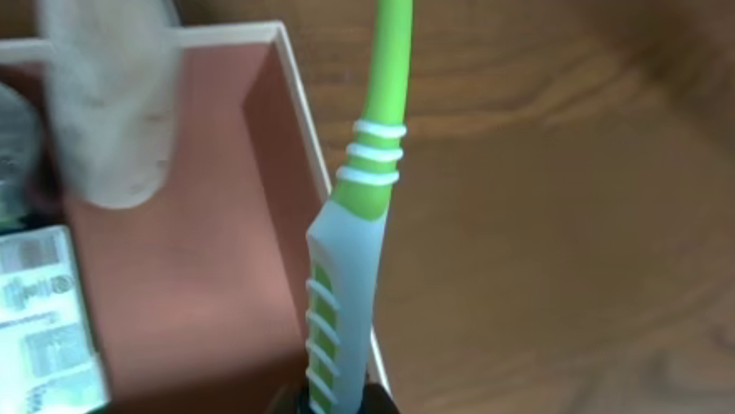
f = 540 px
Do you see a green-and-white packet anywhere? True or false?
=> true
